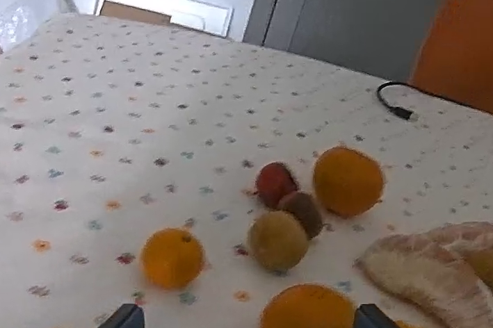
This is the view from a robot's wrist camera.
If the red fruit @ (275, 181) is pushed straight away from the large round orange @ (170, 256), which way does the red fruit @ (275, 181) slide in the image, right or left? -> Right.
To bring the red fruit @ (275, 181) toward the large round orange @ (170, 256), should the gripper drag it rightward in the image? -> No.
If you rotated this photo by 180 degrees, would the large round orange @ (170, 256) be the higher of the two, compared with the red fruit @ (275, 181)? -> Yes.
